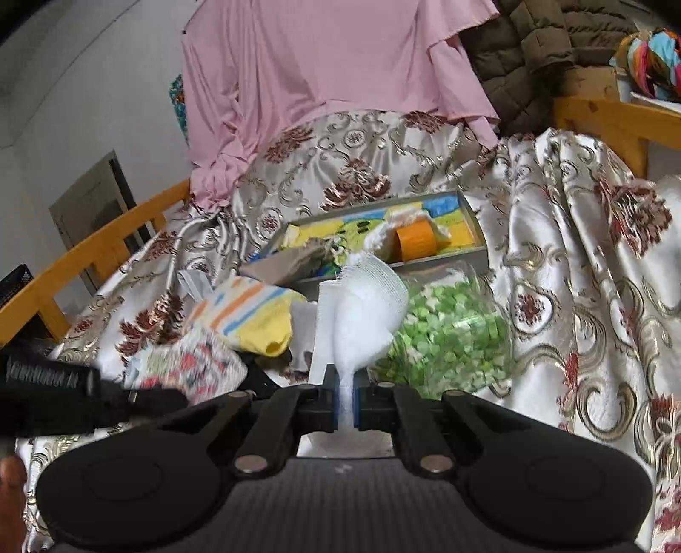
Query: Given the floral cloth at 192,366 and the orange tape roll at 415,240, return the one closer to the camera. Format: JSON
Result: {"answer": "floral cloth"}
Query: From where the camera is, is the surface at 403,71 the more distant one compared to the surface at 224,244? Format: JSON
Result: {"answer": true}
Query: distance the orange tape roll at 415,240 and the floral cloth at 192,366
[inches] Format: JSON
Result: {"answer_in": 10.1}
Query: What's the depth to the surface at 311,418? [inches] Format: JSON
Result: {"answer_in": 3.7}
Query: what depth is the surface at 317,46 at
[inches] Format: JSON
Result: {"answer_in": 33.5}
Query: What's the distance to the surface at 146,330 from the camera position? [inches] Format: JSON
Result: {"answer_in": 15.2}
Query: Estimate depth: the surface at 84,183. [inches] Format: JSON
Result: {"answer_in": 50.6}
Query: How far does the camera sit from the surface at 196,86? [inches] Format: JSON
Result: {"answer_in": 37.8}
